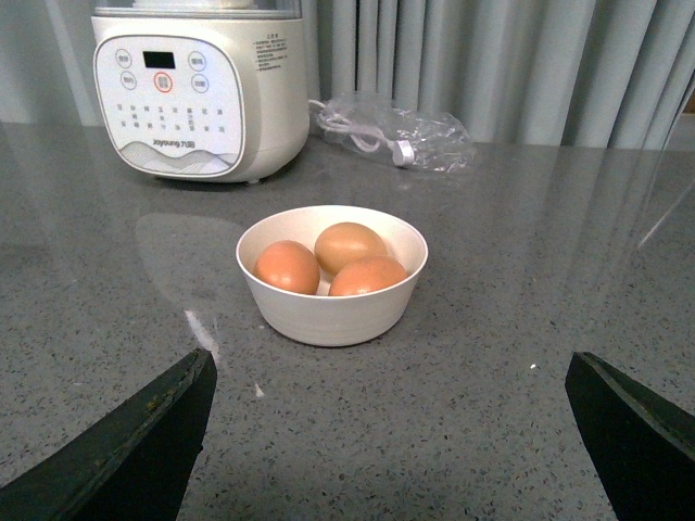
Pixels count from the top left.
Depth estimate for the spot at pixel column 483, row 115, please. Measure in m. Tell me briefly.
0.666m.
I need to know which of the spot at pixel column 592, row 168 and the spot at pixel column 617, row 117 is farther from the camera. Tell me briefly.
The farther one is the spot at pixel column 617, row 117.
Give me the depth of the spot at pixel column 525, row 91. Measure in m. Tell me briefly.
Looks like 0.661m.
